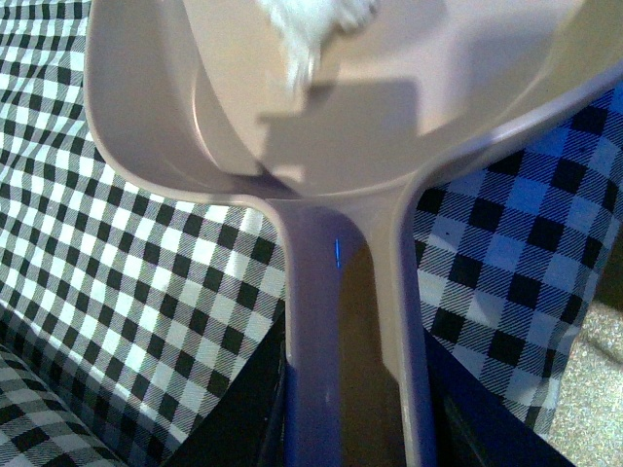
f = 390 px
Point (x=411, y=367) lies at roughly 73 mm from the camera.
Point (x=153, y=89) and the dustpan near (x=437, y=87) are 131 mm apart.
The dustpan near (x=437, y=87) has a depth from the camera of 150 mm.
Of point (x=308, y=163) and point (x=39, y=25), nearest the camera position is point (x=308, y=163).
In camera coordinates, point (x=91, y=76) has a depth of 161 mm.
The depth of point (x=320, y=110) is 169 mm.
